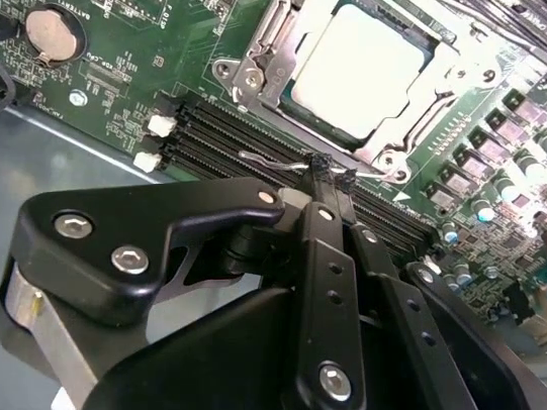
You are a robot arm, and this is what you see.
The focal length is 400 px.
Q1. Work out how far the green motherboard near <142, 33> is from the camera's viewpoint. A rough figure will do.
A1. Roughly 168 millimetres from the viewpoint.

Q2. Work out how far pixel <516, 208> is from the camera's viewpoint. A rough figure will do.
A2. Roughly 194 millimetres from the viewpoint.

Q3. Work out how far pixel <60, 102> is from the camera's viewpoint. A rough figure will do.
A3. Roughly 190 millimetres from the viewpoint.

Q4. Work out how far pixel <429, 192> is from the camera's viewpoint. A rough figure will do.
A4. Roughly 191 millimetres from the viewpoint.

Q5. Work out how far pixel <448, 72> is from the camera's viewpoint. A rough figure will do.
A5. Roughly 156 millimetres from the viewpoint.

